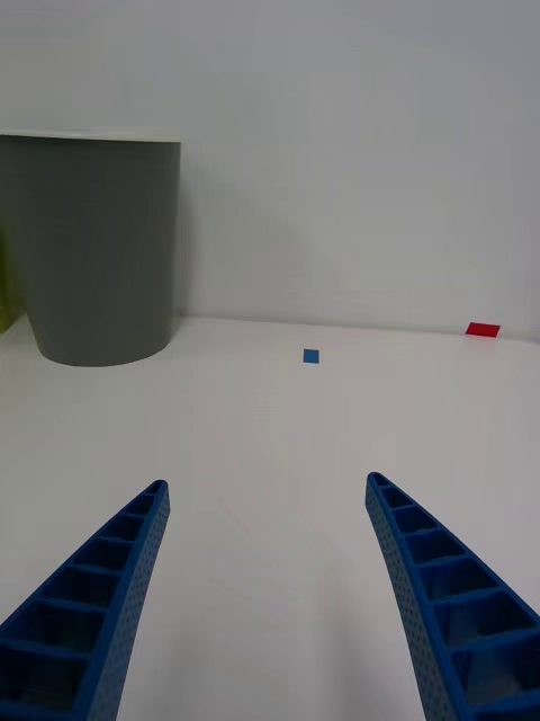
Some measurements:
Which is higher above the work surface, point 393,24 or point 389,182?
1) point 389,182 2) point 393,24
2
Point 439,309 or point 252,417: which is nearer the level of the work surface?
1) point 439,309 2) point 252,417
2
